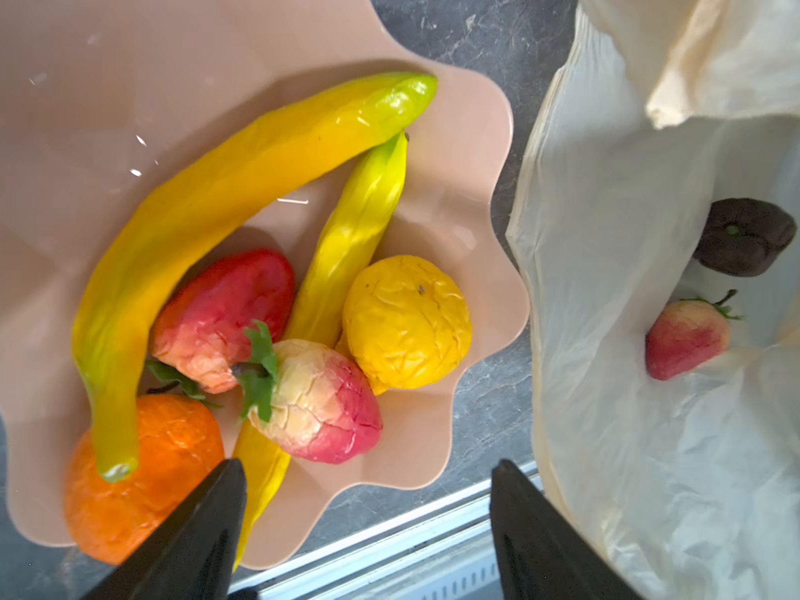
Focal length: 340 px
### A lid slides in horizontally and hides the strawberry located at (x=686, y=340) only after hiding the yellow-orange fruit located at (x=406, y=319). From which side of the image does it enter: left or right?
left

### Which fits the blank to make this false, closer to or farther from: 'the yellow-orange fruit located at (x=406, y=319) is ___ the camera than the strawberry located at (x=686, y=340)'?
farther from

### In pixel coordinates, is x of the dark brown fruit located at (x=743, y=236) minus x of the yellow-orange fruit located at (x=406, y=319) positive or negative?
positive

